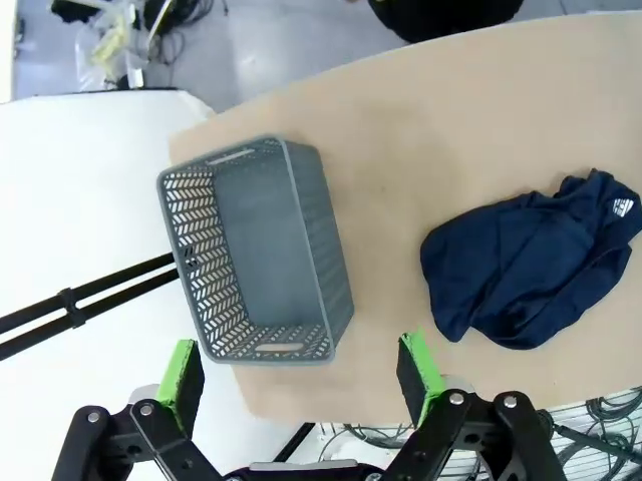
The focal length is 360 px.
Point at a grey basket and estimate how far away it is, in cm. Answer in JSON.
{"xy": [251, 222], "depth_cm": 59.8}
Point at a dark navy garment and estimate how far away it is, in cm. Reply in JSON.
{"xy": [516, 268], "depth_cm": 41.8}
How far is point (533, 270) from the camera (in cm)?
40.7
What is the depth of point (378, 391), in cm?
59.1
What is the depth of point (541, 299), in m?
0.407
